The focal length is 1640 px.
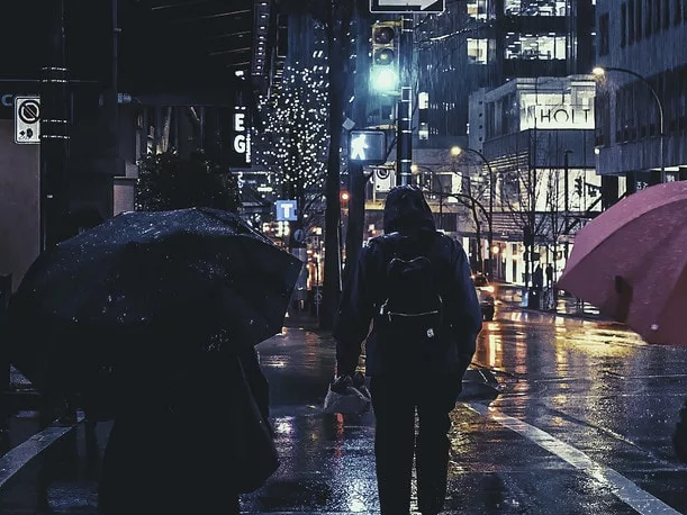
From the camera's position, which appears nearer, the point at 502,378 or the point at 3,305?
the point at 3,305

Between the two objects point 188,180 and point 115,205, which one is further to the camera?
point 115,205

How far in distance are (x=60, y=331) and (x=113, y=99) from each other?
2235 centimetres

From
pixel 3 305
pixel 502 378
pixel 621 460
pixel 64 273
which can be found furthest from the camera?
pixel 502 378

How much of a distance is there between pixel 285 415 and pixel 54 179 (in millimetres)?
3572

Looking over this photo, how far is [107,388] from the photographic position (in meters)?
5.45

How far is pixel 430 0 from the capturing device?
68.1 ft

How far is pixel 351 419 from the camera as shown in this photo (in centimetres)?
1717

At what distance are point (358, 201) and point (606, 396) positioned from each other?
12.2 m

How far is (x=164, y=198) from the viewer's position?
8132 millimetres

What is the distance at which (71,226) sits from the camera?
13903 millimetres

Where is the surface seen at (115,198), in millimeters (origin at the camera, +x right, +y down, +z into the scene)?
(-4575, -1182, 32813)

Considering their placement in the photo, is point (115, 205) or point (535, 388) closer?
point (535, 388)

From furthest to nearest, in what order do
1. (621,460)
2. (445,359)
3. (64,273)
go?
(621,460), (445,359), (64,273)

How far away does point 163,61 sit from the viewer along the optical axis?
89.8 feet

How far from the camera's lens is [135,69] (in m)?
26.9

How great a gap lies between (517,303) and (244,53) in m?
40.7

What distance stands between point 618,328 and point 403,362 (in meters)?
34.3

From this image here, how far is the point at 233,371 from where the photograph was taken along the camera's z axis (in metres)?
5.49

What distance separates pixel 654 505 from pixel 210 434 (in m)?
6.76

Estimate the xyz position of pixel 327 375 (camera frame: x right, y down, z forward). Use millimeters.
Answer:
(-223, 1658, 23063)

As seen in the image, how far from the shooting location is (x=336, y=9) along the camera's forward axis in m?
33.7

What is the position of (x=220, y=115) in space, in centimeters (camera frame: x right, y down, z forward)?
(-476, -552, 6361)
